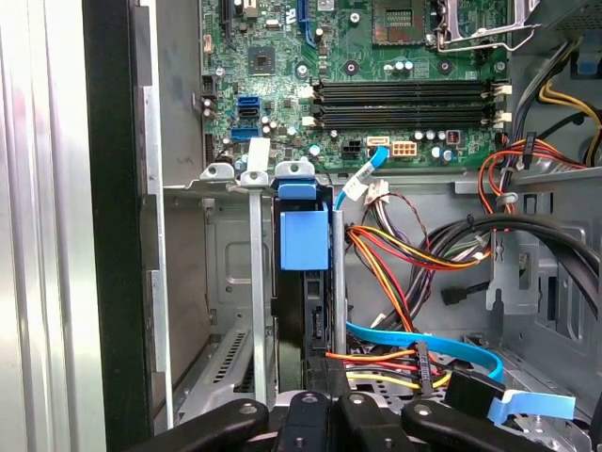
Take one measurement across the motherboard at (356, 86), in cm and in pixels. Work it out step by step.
Actual size ≈ 23.3 cm
Edges: (202, 86), (499, 86)
Apparent size = 499 − 202 = 297 px
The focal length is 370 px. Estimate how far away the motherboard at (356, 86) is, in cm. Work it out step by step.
Depth = focal length × actual size / apparent size = 370 × 23.3 / 297 = 29.0 cm
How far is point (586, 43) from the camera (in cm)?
29.1
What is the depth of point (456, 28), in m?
0.288
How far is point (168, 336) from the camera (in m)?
0.161
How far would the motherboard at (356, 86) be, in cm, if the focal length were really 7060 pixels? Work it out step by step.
Depth = focal length × actual size / apparent size = 7060 × 23.3 / 297 = 553.9 cm
